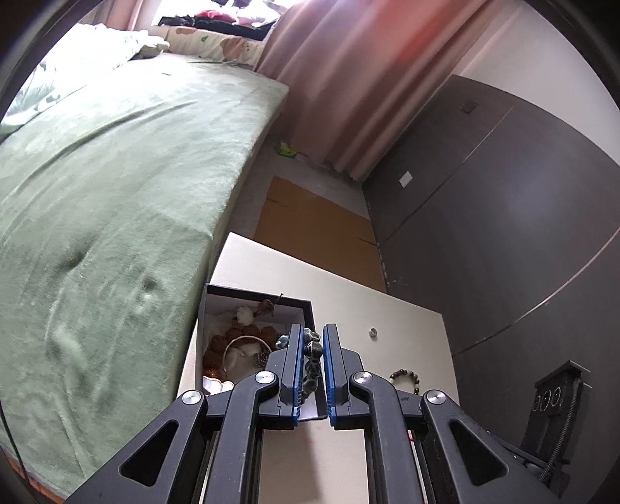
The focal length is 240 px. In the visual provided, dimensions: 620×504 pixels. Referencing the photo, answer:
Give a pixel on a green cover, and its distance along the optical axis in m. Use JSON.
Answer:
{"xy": [116, 186], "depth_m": 0.247}

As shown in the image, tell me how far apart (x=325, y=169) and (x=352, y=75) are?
2.388 feet

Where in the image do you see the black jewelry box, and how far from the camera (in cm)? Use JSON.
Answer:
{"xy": [258, 341], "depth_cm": 22.1}

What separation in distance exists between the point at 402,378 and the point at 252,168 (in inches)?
49.03

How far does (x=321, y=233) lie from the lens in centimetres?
116.3

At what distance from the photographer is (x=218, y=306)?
0.208 meters

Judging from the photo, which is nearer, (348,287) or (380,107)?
(348,287)

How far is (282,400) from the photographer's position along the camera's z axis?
2.74 inches

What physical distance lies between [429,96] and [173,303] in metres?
1.738

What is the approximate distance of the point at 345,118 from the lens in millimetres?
1248

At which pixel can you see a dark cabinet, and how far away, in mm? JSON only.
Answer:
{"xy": [504, 233], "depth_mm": 635}

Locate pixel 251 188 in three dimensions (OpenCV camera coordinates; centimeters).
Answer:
(-29.8, -40.1, 110.9)

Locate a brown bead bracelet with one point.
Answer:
[407, 377]

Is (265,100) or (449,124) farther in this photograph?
(449,124)

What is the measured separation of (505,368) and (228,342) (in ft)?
2.486

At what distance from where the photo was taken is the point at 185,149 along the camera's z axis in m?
0.372

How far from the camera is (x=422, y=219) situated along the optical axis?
1.060m

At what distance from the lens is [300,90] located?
1.165 metres

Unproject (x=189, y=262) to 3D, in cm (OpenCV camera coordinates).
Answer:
(-14.6, -0.8, 25.9)

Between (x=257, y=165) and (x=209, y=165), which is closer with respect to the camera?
(x=209, y=165)

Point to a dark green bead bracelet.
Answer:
(313, 354)

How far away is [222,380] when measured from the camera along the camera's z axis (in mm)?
184
